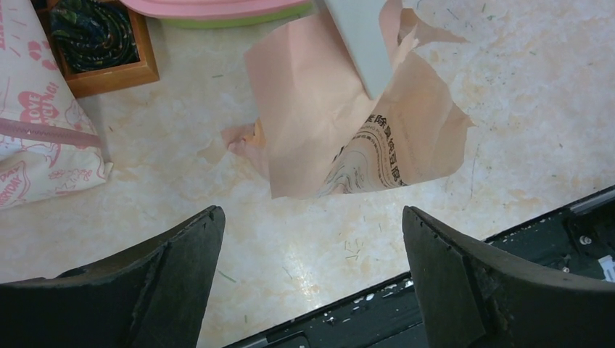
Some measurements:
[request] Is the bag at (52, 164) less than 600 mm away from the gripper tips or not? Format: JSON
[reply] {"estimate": true}
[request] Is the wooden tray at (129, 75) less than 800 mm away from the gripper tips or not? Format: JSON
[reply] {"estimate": true}
